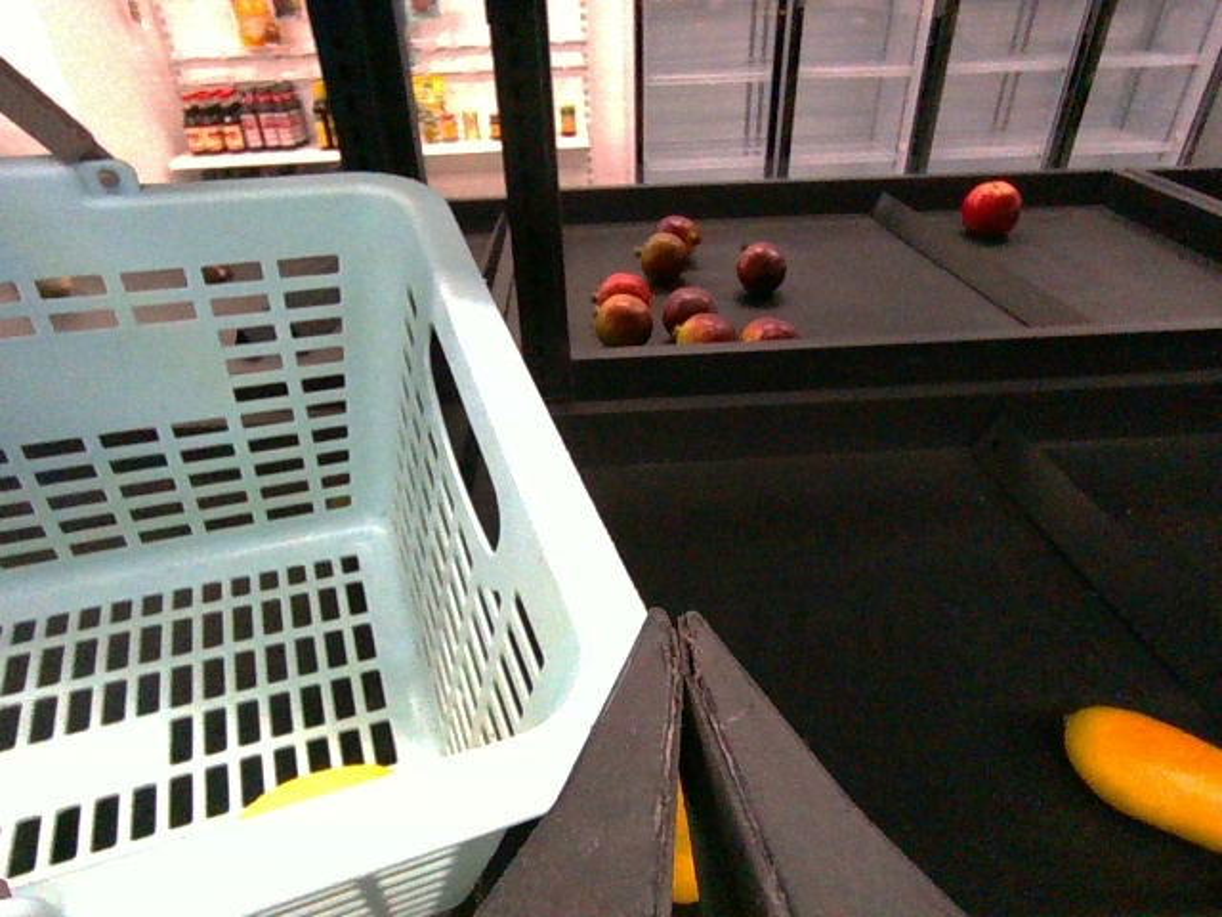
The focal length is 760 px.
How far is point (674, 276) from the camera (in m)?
1.258
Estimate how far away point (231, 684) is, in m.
0.362
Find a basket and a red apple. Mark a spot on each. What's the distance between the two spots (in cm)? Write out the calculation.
Basket: pixel (270, 581), depth ≈ 40.7 cm
Red apple: pixel (990, 209), depth ≈ 137.7 cm
Difference in the image plane ≈ 102.4 cm
Depth difference = 137.7 - 40.7 = 97.0 cm
Straight-line distance = √(difference in the image plane² + depth difference²) = √(102.4² + 97.0²) = 141.0 cm
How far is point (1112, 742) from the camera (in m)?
0.497
